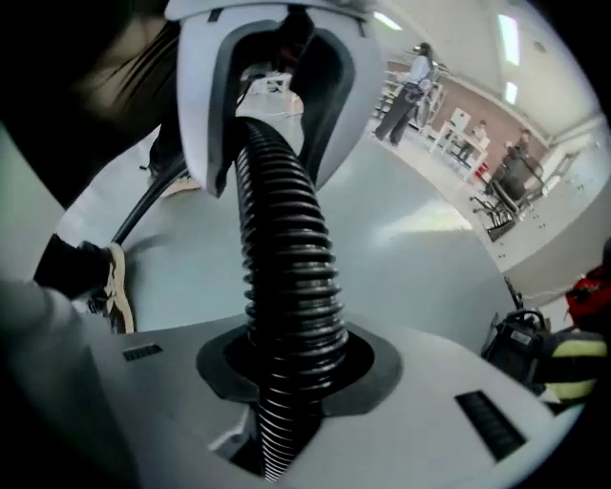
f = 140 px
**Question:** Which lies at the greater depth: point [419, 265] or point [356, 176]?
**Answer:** point [356, 176]

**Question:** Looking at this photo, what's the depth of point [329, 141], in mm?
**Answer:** 69 millimetres

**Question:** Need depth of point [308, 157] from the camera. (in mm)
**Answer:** 76 millimetres

